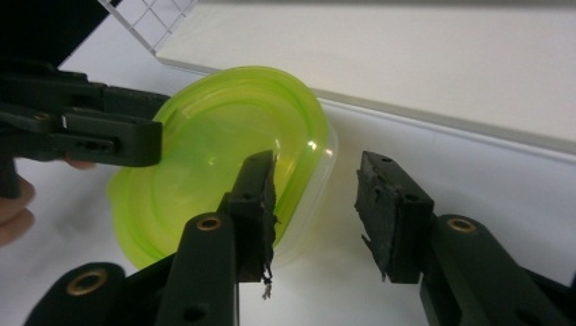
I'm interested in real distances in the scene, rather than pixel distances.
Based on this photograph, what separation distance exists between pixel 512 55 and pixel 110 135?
202 mm

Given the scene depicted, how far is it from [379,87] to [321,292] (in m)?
0.119

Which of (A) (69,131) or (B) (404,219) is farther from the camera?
(A) (69,131)

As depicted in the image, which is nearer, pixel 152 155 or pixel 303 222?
pixel 152 155

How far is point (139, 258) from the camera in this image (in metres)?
0.101

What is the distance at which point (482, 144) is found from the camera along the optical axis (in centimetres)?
15.0

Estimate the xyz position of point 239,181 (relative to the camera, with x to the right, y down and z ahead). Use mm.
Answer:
(-13, 5, 83)

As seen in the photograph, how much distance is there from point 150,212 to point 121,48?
0.315 metres

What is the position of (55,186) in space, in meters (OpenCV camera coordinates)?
(-0.221, 0.023, 0.279)

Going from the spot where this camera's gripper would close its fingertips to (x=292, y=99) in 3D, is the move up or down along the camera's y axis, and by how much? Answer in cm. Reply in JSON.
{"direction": "up", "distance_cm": 3.4}

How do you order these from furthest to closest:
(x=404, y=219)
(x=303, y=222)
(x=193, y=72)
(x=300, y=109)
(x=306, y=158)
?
1. (x=193, y=72)
2. (x=303, y=222)
3. (x=300, y=109)
4. (x=306, y=158)
5. (x=404, y=219)

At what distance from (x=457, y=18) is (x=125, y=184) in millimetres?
206

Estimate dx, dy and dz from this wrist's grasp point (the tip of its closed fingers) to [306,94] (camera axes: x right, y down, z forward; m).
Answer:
(-0.001, -0.035, 0.009)

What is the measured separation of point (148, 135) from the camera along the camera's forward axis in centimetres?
12.2

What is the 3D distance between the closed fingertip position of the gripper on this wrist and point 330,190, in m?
0.061

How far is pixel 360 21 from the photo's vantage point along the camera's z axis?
20.6 cm

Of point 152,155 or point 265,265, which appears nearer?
point 265,265

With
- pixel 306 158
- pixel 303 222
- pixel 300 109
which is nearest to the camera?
pixel 306 158

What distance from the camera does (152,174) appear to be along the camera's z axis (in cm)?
14.6

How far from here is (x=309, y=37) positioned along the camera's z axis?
21.9cm

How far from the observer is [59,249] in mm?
235

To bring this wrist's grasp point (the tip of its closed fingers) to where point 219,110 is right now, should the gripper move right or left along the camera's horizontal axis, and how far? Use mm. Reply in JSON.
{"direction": "left", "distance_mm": 42}

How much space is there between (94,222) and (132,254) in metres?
0.165

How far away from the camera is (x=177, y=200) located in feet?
0.408

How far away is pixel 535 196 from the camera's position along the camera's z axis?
131mm

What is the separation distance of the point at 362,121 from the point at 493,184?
0.077 metres

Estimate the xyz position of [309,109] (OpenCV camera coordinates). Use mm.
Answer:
(8, -21, 115)
